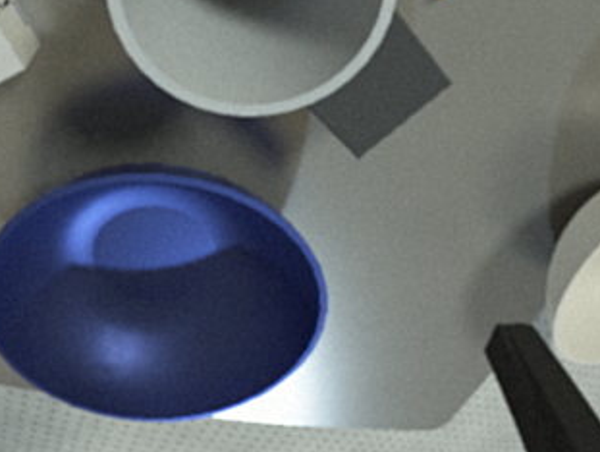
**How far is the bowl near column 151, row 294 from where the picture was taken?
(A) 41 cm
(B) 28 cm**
B

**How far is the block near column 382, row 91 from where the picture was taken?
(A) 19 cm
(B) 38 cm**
A

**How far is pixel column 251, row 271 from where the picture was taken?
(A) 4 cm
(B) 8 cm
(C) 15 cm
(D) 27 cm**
D

